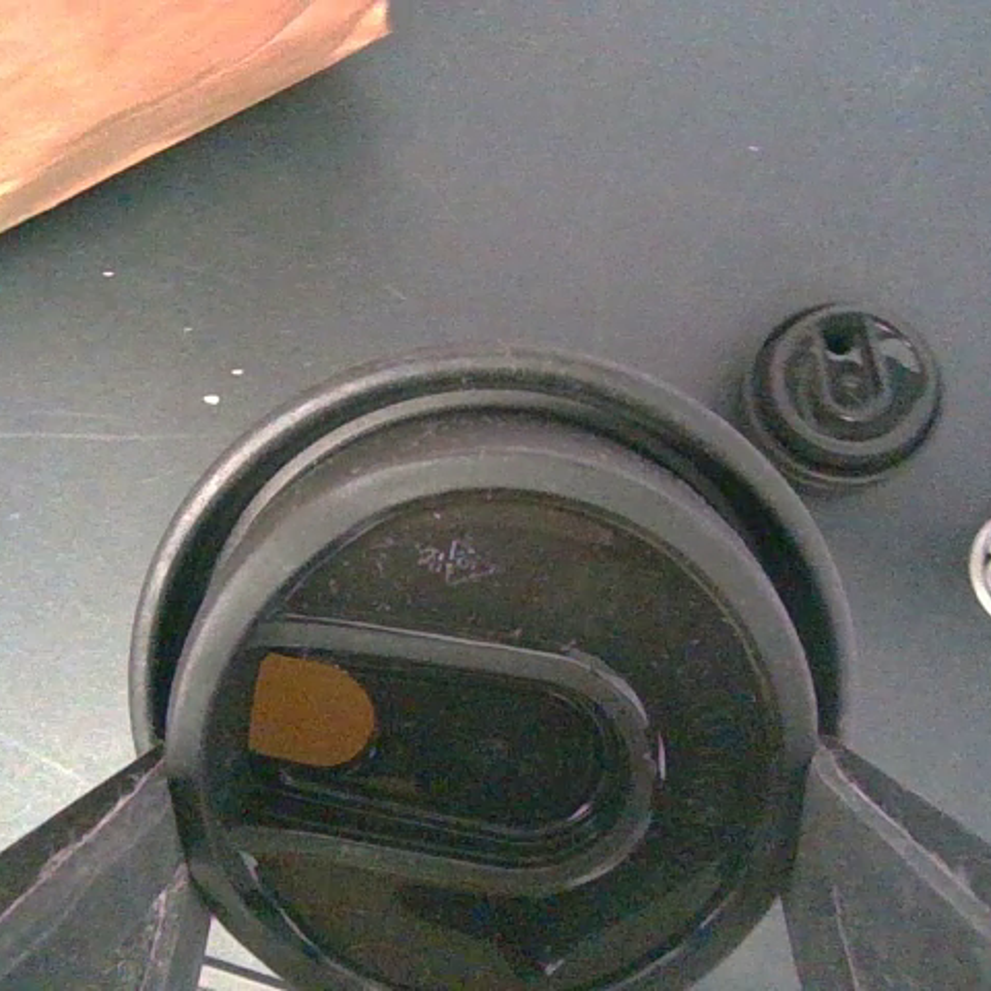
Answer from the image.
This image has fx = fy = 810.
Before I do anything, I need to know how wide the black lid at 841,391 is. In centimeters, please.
It measures about 8 centimeters.
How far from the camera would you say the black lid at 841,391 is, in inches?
Depth: 14 inches.
